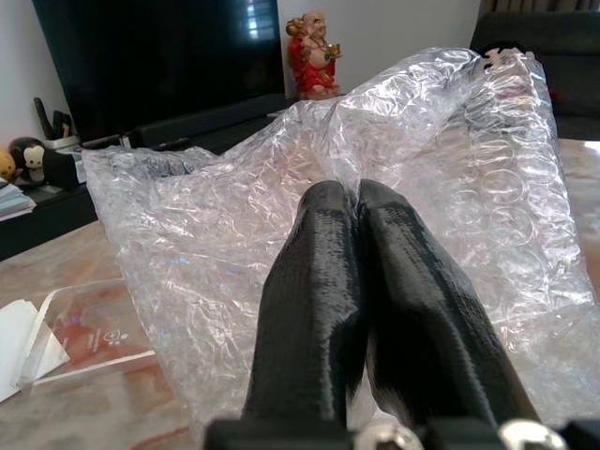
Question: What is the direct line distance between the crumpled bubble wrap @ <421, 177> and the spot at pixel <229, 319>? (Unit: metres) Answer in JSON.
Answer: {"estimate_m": 0.071}

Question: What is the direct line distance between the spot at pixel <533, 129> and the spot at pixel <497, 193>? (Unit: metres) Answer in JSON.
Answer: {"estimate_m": 0.024}

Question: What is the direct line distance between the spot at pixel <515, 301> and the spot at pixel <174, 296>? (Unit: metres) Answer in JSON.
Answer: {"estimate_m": 0.093}

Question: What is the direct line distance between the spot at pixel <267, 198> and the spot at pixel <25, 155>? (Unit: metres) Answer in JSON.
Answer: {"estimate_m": 1.154}

